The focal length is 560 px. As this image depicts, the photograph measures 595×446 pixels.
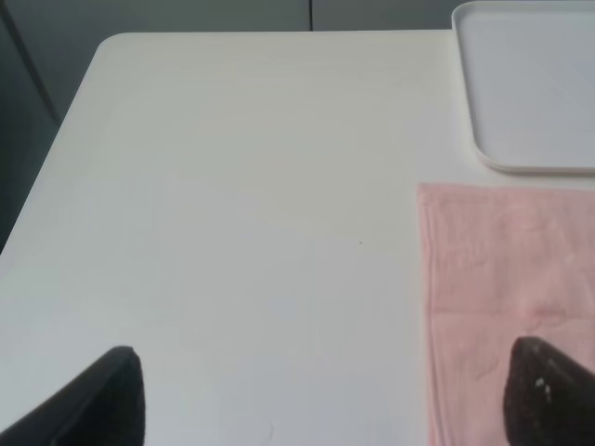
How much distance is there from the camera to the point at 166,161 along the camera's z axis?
533 mm

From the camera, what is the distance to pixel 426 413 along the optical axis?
14.59 inches

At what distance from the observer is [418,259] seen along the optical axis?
0.455 meters

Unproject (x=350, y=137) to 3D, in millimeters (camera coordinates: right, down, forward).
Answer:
(53, -82, 555)

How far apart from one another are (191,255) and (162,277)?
0.029m

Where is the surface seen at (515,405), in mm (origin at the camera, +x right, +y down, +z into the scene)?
(40, 34, 105)

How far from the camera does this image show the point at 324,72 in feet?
2.066

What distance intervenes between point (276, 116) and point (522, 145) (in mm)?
242

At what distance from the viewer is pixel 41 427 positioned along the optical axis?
0.079 metres

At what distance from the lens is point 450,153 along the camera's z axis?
1.768 feet

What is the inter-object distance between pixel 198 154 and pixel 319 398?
26.6 cm

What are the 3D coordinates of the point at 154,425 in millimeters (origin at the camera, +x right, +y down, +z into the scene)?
(-91, 131, 366)

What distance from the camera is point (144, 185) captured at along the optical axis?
51.2 cm

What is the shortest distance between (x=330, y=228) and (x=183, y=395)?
181mm

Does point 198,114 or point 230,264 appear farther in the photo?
point 198,114

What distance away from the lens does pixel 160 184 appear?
0.513 meters

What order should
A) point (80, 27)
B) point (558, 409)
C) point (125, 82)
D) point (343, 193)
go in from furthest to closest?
point (80, 27) > point (125, 82) > point (343, 193) > point (558, 409)

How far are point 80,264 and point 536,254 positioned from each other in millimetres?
365

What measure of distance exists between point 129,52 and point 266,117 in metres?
0.201

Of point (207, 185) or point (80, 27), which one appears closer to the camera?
point (207, 185)

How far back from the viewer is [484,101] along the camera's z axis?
1.932 feet

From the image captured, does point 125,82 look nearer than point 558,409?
No

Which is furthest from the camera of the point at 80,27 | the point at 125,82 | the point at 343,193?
the point at 80,27
